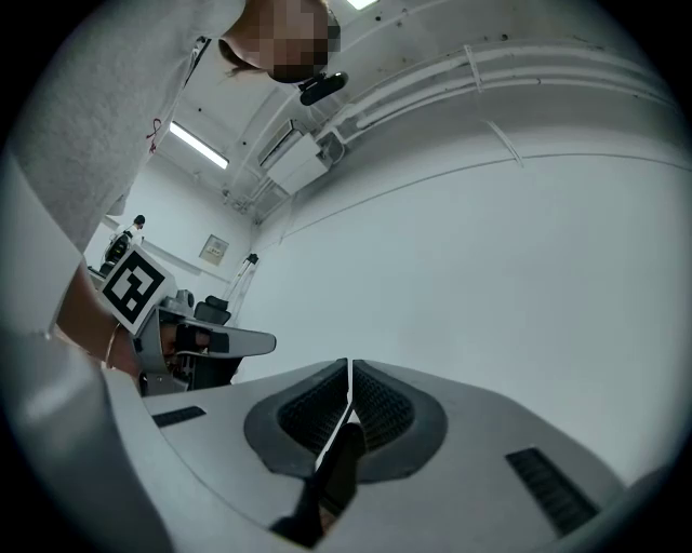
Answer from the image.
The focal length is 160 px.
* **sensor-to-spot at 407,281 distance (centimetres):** 75.7
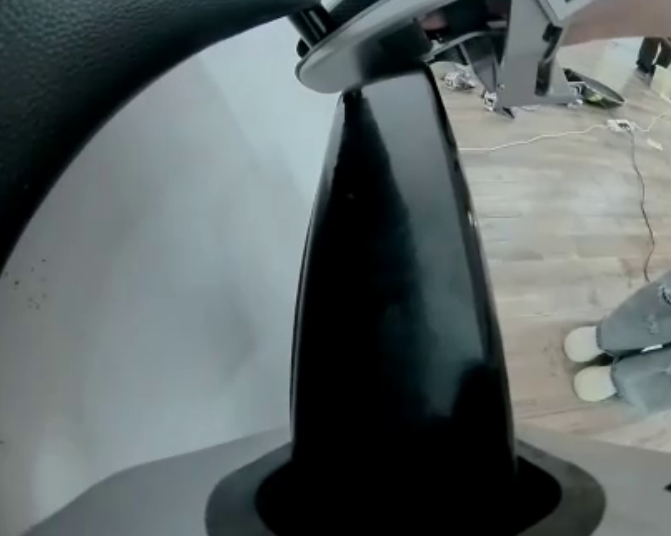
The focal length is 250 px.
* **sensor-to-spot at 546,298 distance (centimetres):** 57.7
